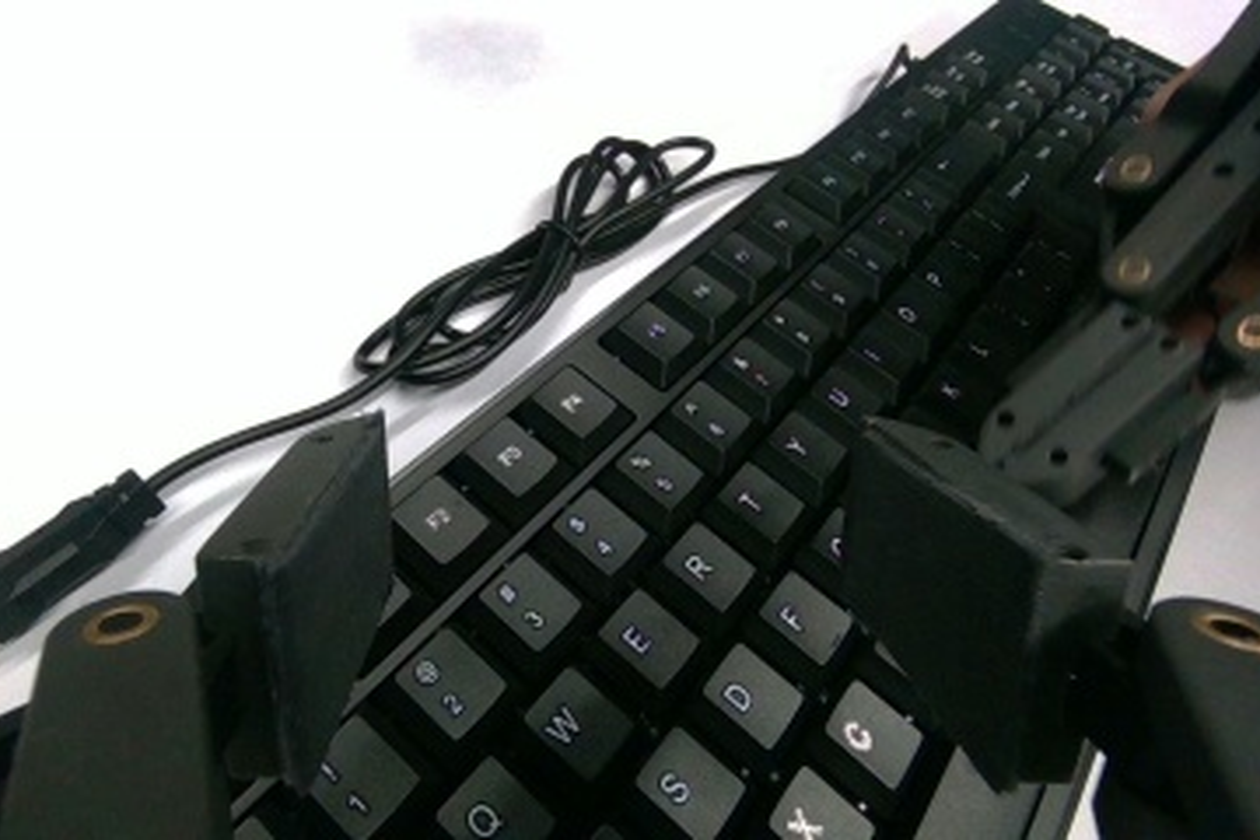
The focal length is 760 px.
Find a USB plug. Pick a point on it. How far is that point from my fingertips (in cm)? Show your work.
Where the fingertips would meet: at (617, 470), depth ≈ 11.4 cm
USB plug: at (15, 586), depth ≈ 13.1 cm
Forward = object depth - fingertip depth = 13.1 - 11.4 = 1.7 cm
Right of the fingertips ≈ -10.3 cm
Down from the fingertips ≈ 2.2 cm
Straight-line distance = √(forward² + right² + down²) = √(1.7² + (-10.3)² + 2.2²) = 10.7 cm
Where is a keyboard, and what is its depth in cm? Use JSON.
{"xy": [628, 684], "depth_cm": 12.8}
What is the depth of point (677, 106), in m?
0.267
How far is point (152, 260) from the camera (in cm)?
19.2
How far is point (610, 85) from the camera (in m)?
0.269
